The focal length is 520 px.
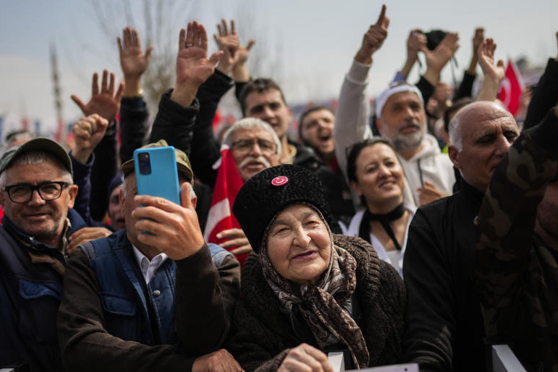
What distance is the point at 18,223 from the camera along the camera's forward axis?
8.25 feet

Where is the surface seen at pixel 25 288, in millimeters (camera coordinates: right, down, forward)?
(-1164, 472, 2337)

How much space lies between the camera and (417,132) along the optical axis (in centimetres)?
431

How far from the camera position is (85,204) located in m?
3.44

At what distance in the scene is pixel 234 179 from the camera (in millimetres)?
3511

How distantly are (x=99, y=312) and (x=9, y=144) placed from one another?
10.2ft

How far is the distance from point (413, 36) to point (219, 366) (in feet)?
13.6

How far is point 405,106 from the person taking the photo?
14.4 ft

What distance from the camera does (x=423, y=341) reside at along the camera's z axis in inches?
83.7

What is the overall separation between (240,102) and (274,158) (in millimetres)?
1471

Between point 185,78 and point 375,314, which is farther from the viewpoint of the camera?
point 185,78

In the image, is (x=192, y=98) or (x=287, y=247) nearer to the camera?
(x=287, y=247)

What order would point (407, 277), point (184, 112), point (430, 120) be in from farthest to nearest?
point (430, 120), point (184, 112), point (407, 277)

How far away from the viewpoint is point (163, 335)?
2.19 meters

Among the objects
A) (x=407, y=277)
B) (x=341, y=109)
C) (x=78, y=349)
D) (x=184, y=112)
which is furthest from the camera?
(x=341, y=109)

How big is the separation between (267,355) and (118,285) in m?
0.72

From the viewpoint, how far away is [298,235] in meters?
2.17

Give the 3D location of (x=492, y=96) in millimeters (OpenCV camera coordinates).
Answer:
(1640, -681, 4005)

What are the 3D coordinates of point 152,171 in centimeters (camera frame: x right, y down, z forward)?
(-43, -5, 172)

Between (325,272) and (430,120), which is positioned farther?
(430,120)

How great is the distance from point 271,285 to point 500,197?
99 centimetres

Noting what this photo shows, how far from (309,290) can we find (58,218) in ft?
4.40

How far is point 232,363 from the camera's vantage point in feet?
6.53
